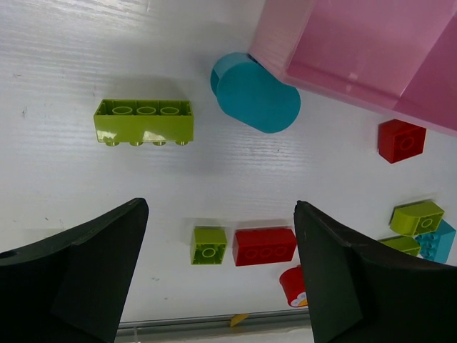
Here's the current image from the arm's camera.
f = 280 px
Q: If pixels are streamed from the bottom row upward, does the small lime green brick @ 208,246 arrive before the long lime green brick @ 136,121? Format: JSON
A: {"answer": "yes"}
Q: In a horizontally flipped print of this photo, which half, left or right, should you tell a friend to check for the long lime green brick @ 136,121? Format: JSON
A: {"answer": "right"}
Q: If pixel rows were numbered from the bottom of the photo upward, which of the small lime green brick @ 208,246 or the long lime green brick @ 136,121 would sit on a higher-numbered row? Format: JSON
A: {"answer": "the long lime green brick"}
Q: To guard the long lime green brick @ 136,121 against a sideways collision with the small lime green brick @ 208,246, on which side of the long lime green brick @ 136,121 should a bumper go, right or left? Format: JSON
A: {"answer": "right"}
